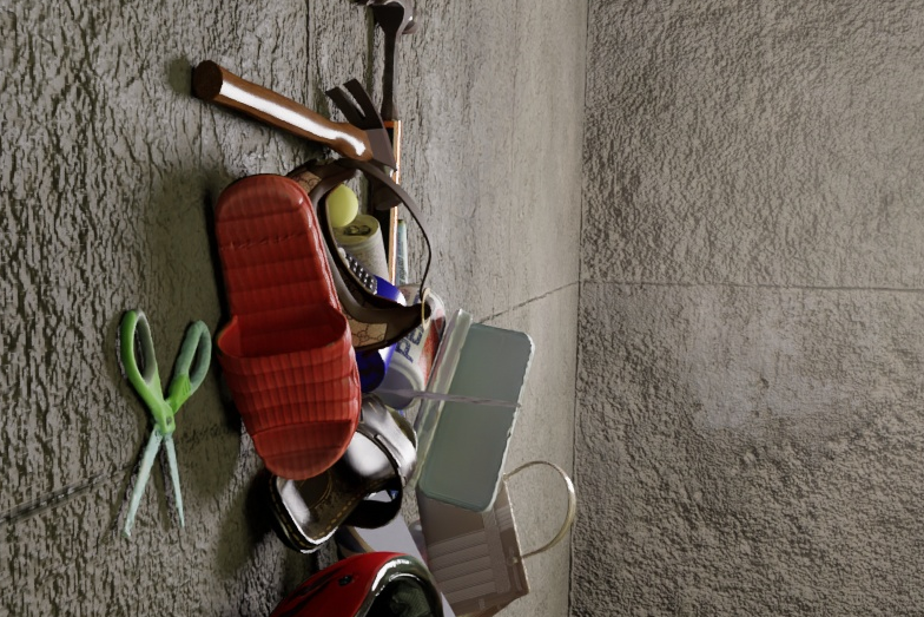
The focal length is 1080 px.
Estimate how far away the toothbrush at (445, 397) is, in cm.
107.5
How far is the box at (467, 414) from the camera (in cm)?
116.8
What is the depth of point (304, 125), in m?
0.887
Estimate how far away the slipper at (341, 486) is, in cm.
98.3
